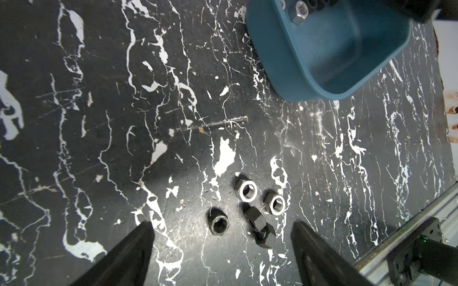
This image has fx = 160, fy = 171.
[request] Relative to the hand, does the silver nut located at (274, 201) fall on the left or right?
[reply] right
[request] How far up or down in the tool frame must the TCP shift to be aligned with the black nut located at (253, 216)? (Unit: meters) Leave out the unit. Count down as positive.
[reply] 0.065
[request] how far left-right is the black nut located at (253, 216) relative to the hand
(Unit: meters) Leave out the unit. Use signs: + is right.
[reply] 0.033
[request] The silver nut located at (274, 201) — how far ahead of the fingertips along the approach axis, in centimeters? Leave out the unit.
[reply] 9.3
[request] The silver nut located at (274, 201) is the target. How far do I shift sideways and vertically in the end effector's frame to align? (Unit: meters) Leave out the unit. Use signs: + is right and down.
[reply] 0.067, 0.076
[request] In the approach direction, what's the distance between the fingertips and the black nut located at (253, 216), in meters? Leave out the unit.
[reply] 0.062
